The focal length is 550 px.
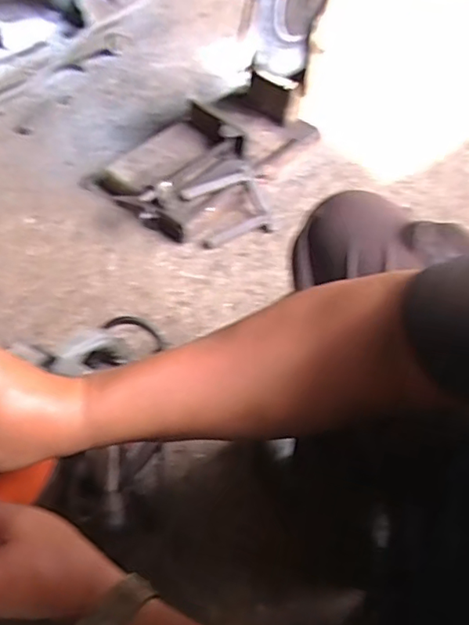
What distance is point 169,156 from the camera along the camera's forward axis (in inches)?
49.04

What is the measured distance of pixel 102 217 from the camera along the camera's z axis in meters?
1.21

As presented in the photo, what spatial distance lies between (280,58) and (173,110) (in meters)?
0.35

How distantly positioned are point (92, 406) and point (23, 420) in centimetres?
4.5

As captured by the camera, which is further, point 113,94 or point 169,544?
point 113,94

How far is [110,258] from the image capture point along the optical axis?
114.7 cm

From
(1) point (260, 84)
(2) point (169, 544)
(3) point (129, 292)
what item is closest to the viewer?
(2) point (169, 544)

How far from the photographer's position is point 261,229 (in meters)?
1.20

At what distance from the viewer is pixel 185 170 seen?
1187mm

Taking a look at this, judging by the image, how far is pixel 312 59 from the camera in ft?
3.81

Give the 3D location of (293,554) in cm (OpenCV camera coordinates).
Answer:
(8.5, 36.9, 79.2)

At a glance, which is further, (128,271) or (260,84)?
(260,84)

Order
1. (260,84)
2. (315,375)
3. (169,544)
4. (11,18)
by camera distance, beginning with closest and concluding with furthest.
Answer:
(315,375) < (169,544) < (260,84) < (11,18)

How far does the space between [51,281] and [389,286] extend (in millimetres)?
880

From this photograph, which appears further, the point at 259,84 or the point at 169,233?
the point at 259,84

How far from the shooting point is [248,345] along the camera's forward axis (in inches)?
14.31

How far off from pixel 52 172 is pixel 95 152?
118mm

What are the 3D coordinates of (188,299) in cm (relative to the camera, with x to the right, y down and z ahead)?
(-9.7, -1.6, 109.0)

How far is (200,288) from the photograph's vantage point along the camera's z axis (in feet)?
3.64

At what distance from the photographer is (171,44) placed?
1583 mm

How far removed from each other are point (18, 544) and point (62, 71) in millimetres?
1401

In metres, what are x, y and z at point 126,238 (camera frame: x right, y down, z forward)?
(-0.234, -0.144, 1.175)

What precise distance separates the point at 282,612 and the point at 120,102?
122.9cm
